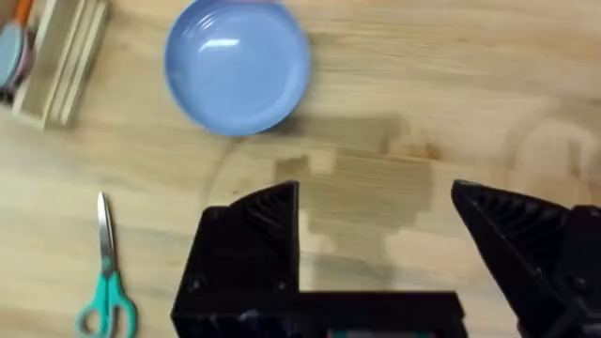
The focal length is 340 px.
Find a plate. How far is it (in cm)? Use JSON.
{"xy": [237, 64], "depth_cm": 43.3}
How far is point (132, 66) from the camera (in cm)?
44.6
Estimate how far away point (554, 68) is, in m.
0.413
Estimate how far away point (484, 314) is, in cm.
42.9
